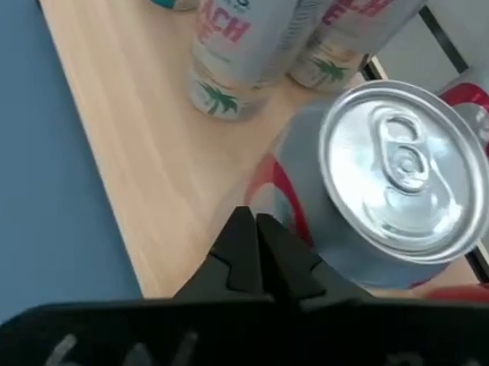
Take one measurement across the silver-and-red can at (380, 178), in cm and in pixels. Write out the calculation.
Physical size: about 6.1 cm
Opposite edges: (298, 114), (471, 249)
Size in the image = sqrt((471 - 298)^2 + (249 - 114)^2) = 219 px
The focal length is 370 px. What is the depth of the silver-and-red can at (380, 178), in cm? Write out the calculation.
Depth = focal length * physical size / size in the image = 370 * 6.1 / 219 = 10.3 cm
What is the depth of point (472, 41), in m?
1.698
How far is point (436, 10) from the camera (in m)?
1.708
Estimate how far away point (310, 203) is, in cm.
10.2
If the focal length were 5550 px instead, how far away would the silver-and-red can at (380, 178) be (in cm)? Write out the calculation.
Depth = focal length * physical size / size in the image = 5550 * 6.1 / 219 = 154.6 cm
